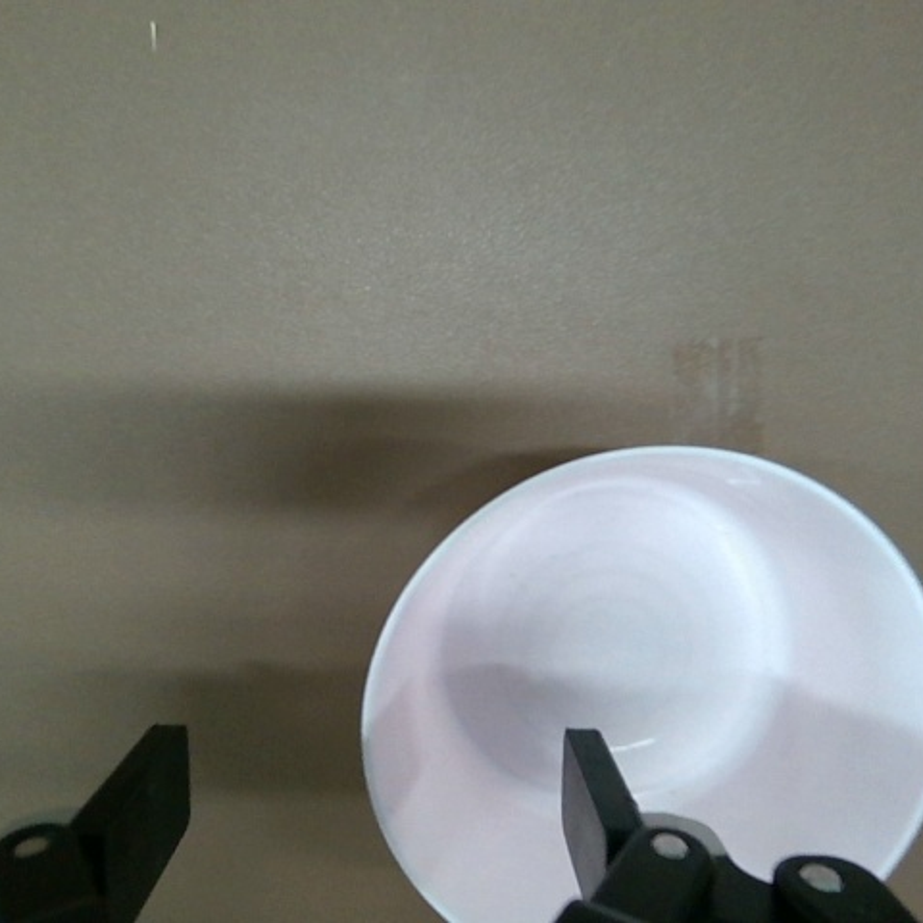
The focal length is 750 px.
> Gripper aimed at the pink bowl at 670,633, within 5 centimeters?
no
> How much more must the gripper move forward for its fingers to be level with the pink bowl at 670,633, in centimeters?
Roughly 2.8 centimeters ahead of the tips.
